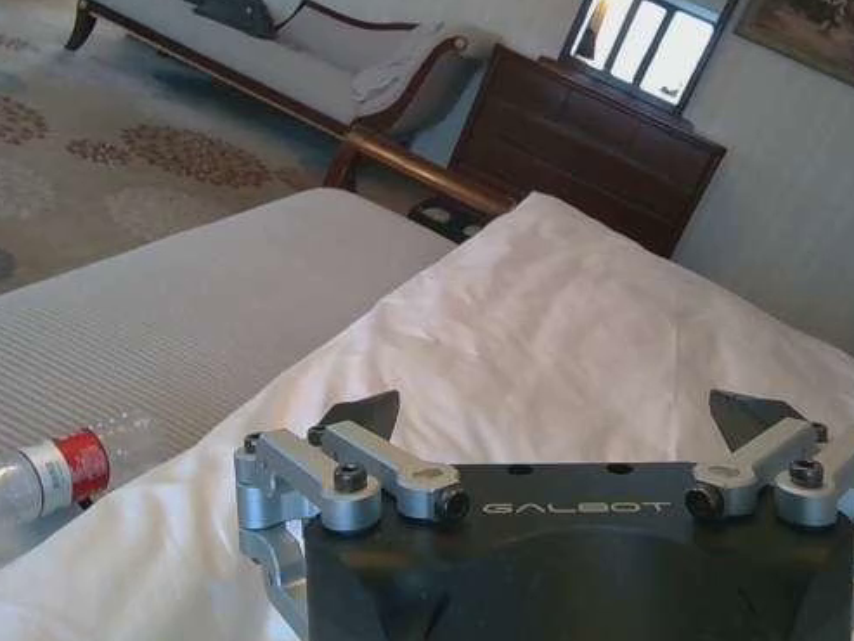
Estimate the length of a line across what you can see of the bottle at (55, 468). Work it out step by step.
Real size ≈ 6.1 cm
Edge pixels: (46, 441), (68, 507)
Size in the image = √((68 − 46)² + (507 − 441)²) = 70 px
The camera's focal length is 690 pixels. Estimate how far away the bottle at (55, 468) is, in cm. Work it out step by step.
Distance = focal length × real size ÷ size in the image = 690 × 6.1 ÷ 70 = 60.1 cm
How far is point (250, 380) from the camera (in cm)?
90.2
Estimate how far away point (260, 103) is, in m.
3.70
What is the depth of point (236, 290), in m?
1.09
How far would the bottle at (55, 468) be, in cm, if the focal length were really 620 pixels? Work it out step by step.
Distance = focal length × real size ÷ size in the image = 620 × 6.1 ÷ 70 = 54.0 cm
